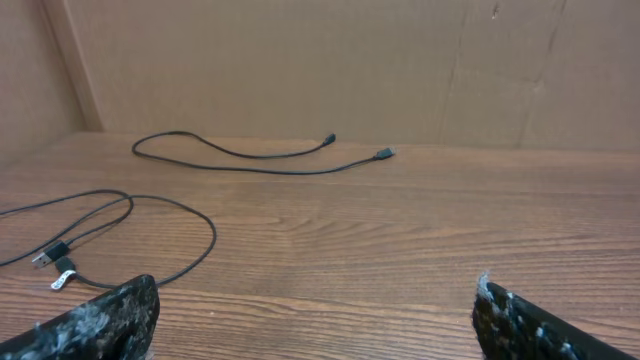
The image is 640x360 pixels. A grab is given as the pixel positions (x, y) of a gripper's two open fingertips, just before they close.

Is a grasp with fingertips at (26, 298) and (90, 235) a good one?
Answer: No

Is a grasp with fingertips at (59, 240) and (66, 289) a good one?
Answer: Yes

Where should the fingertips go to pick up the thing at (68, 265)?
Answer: [[27, 272], [81, 247]]

